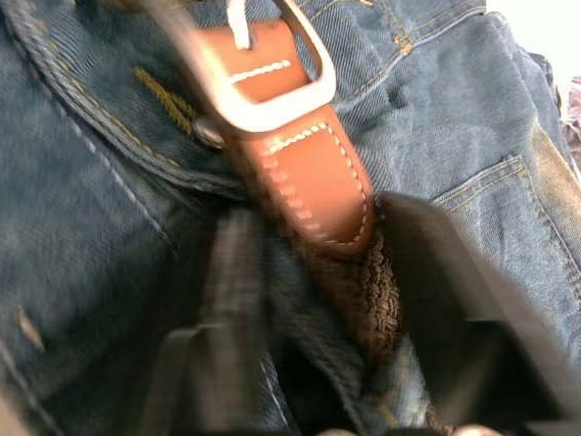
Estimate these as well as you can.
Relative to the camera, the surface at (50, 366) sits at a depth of 0.072 metres.
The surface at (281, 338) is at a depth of 0.090 metres.
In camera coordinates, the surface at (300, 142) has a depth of 0.095 metres.
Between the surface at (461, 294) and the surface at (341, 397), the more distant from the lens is the surface at (341, 397).
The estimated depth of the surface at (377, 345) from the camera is 0.090 metres.
